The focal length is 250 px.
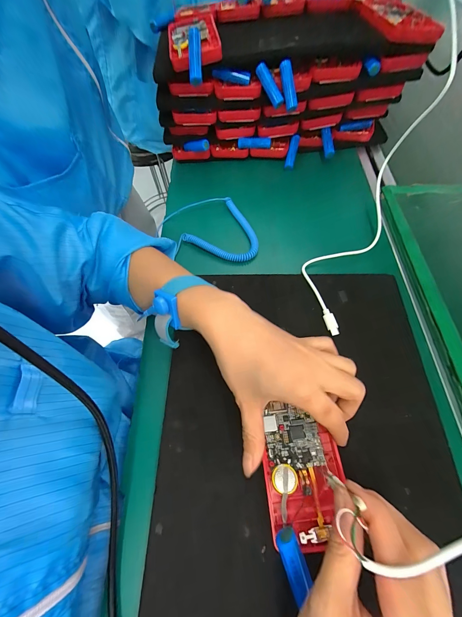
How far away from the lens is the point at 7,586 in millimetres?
115

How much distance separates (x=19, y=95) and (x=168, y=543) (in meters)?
0.471

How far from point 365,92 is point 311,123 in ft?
0.241

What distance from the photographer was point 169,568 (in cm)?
19.7

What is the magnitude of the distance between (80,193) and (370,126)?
455 mm

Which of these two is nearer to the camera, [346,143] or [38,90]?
[38,90]

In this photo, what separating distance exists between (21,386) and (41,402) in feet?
0.053

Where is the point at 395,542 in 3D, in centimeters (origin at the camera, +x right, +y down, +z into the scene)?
(8.3, 11.8, 13.0)

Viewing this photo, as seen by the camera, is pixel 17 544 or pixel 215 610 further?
pixel 215 610

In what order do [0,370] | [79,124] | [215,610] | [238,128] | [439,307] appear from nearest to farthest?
[0,370]
[215,610]
[439,307]
[79,124]
[238,128]

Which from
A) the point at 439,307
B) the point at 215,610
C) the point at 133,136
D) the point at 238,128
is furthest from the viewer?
the point at 133,136

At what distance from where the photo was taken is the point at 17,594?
0.119 meters

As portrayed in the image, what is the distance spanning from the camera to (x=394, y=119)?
1.270ft

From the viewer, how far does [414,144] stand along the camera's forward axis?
48.4 centimetres

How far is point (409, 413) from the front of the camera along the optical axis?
0.766 ft

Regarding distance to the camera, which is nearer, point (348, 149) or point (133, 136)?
point (348, 149)

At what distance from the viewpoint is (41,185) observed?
317 mm

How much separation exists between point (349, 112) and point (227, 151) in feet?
0.617

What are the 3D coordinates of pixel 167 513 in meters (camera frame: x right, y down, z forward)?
(-0.052, 0.168, 0.212)

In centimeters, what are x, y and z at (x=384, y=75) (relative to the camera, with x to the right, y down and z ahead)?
(19.8, -29.9, 32.0)

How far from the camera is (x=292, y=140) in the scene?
39.5 cm

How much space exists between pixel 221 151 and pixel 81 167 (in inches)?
8.07

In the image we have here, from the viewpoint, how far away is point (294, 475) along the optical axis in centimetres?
20.4
